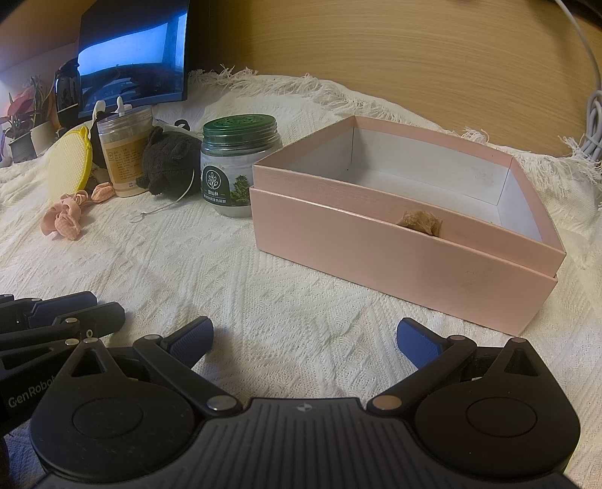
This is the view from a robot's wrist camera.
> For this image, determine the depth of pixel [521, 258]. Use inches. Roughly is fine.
5
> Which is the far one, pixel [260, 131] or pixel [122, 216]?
pixel [122, 216]
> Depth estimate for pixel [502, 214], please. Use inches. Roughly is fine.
9
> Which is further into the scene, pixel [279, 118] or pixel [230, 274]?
pixel [279, 118]
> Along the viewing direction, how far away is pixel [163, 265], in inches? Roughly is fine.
8
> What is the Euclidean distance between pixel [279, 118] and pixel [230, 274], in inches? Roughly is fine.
11
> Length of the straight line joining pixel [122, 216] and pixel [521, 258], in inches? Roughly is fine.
14
